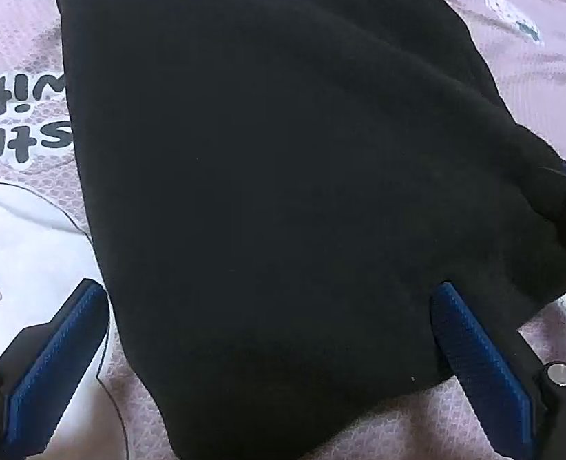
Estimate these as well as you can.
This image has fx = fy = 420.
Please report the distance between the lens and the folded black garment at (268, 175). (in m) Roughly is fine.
Around 0.13m.

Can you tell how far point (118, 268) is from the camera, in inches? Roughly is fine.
I'd estimate 4in.

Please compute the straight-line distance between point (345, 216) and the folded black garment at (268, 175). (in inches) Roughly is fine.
1in

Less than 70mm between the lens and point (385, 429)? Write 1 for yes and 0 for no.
0

